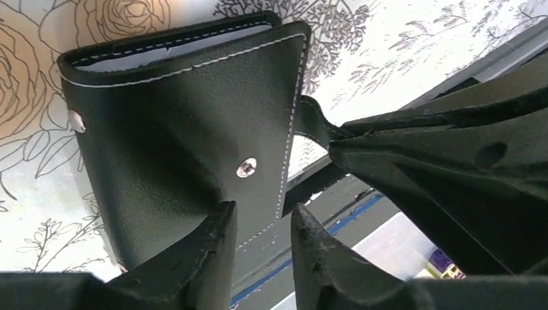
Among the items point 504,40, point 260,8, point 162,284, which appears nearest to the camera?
point 162,284

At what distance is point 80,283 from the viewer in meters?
0.03

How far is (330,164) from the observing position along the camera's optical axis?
0.24 metres

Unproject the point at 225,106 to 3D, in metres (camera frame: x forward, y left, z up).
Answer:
(0.121, 0.015, 0.015)

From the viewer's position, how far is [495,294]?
3.3cm

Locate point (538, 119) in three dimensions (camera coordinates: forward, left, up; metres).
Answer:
(0.088, -0.059, 0.008)

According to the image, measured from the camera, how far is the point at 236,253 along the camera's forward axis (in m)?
0.23

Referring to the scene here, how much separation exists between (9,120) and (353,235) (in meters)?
0.28

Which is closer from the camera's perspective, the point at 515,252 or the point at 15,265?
the point at 515,252

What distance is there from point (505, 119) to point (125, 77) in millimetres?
100

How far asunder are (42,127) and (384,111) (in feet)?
0.60

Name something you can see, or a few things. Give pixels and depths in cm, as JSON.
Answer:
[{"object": "snap stud", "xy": [246, 169], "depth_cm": 14.9}, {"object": "card holder", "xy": [181, 120], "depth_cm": 11.3}]

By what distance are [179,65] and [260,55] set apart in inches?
1.04

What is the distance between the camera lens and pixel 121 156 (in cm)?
10.8

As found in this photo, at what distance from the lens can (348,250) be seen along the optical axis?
0.10 meters

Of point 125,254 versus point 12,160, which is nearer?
point 12,160

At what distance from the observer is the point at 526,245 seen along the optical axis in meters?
0.11

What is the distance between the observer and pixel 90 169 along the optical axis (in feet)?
0.36
